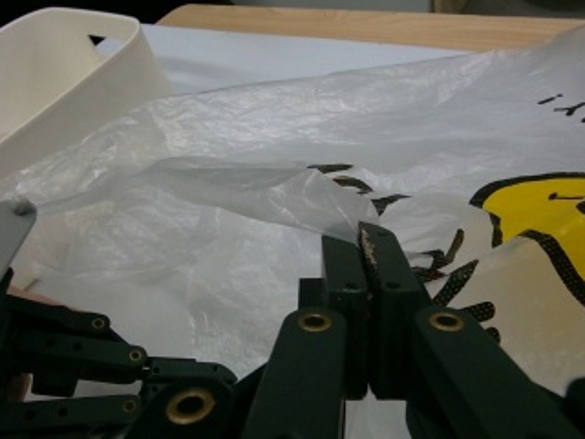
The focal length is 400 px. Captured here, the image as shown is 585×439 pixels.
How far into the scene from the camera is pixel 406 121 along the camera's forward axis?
28.1 centimetres

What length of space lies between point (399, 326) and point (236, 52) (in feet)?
1.386

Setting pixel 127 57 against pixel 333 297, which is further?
pixel 127 57

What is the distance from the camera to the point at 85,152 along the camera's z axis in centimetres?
26.4

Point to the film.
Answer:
(331, 196)

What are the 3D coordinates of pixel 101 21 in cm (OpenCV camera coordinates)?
(-15.6, -16.3, 33.3)

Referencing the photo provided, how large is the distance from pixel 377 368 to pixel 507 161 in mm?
209

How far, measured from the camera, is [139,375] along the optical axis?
6.81 inches

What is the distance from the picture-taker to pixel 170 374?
6.92 inches

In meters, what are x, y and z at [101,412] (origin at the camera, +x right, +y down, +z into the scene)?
(-0.073, 0.074, 0.155)

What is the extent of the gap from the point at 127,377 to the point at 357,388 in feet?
0.425

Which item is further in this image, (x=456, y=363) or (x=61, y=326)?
(x=61, y=326)

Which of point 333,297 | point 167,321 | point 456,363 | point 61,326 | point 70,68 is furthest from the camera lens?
point 70,68

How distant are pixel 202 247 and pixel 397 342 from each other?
20.2 centimetres

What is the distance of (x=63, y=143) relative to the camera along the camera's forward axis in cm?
26.3

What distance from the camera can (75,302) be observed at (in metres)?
0.265

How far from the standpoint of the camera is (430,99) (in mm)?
287

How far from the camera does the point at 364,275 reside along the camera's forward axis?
0.278 ft
